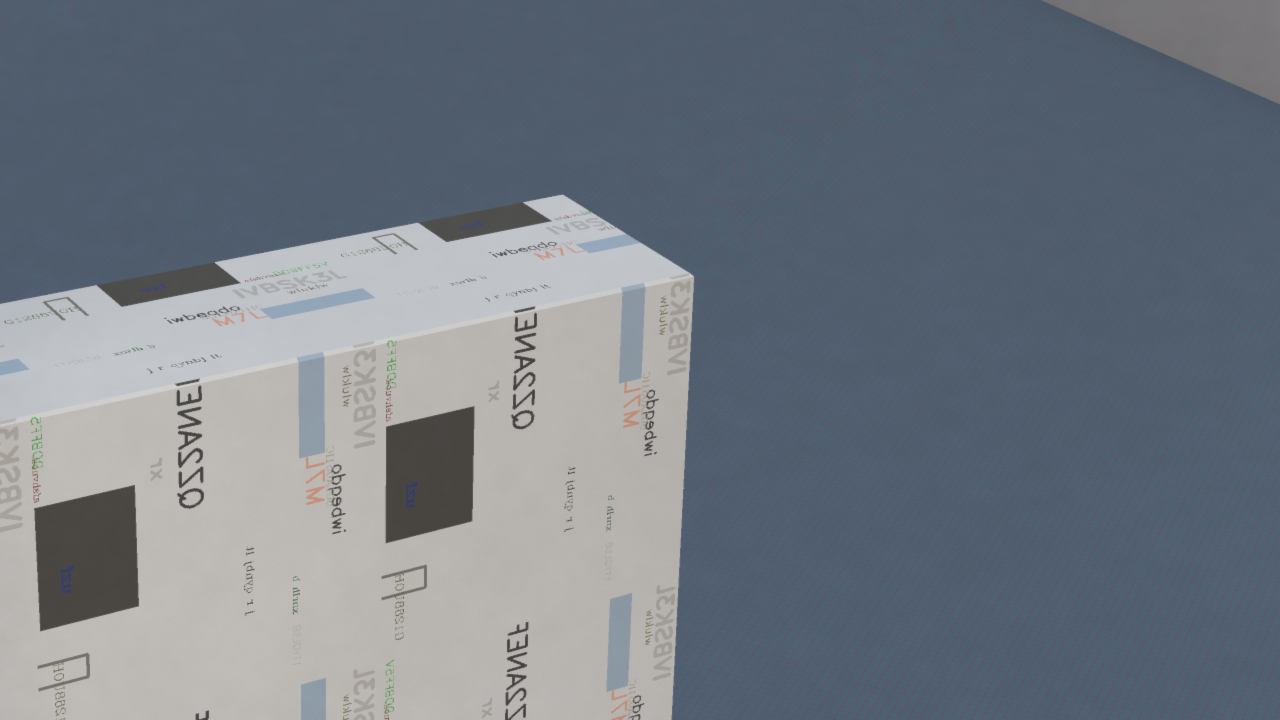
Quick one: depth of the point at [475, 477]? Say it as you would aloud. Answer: six hundred ninety millimetres
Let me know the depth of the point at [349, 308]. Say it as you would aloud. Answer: six hundred seventy-seven millimetres
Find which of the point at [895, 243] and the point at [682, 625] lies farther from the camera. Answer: the point at [895, 243]
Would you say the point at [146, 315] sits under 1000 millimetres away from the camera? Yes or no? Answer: yes
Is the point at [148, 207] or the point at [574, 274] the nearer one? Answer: the point at [574, 274]
